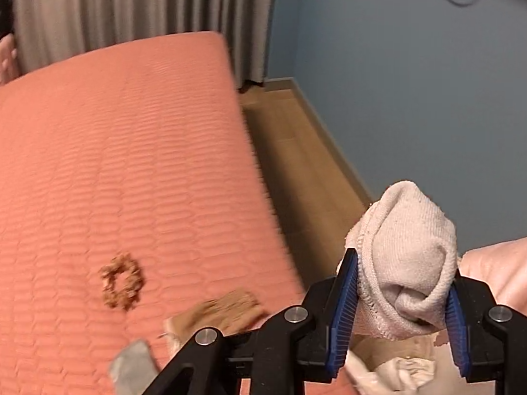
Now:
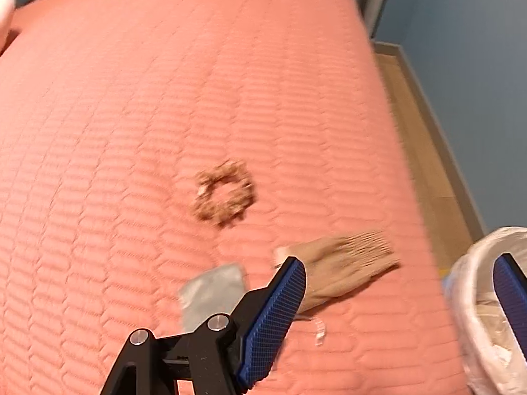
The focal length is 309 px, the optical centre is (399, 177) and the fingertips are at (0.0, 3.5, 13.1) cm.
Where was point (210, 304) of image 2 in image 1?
[131, 374]
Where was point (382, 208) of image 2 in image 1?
[247, 264]
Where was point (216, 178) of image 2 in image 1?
[113, 270]
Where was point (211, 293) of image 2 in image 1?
[129, 366]
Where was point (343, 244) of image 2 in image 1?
[210, 306]
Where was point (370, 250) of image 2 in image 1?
[235, 306]
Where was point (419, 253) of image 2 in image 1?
[285, 298]
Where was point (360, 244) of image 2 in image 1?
[225, 302]
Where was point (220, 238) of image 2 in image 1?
[128, 319]
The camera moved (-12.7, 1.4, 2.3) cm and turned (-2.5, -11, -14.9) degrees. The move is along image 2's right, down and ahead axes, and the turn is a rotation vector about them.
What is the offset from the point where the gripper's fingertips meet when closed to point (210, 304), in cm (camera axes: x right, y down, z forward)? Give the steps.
Same point in image 1: (131, 374)
Lens distortion: too large to triangulate
Depth by eye ≈ 22.0 cm
Right of the camera ≈ -16.8 cm
Down from the camera ≈ 11.3 cm
From the fingertips = (right, down, depth) - fingertips = (-16.8, 11.3, 22.0) - (0.0, 3.5, 13.1) = (-16.8, 7.8, 8.9) cm
Between the fingers? no
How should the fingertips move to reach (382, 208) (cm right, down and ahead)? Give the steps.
Same point in image 1: (247, 264)
Lens distortion: too large to triangulate
Depth by eye ≈ 37.2 cm
Right of the camera = (x - centre x) · depth / focal length = (382 - 399) · 37.2 / 309 = -2.0 cm
Down from the camera = (y - centre y) · depth / focal length = (208 - 177) · 37.2 / 309 = 3.7 cm
From the fingertips = (right, down, depth) - fingertips = (-2.0, 3.7, 37.2) - (0.0, 3.5, 13.1) = (-2.0, 0.2, 24.1) cm
Between the fingers? no
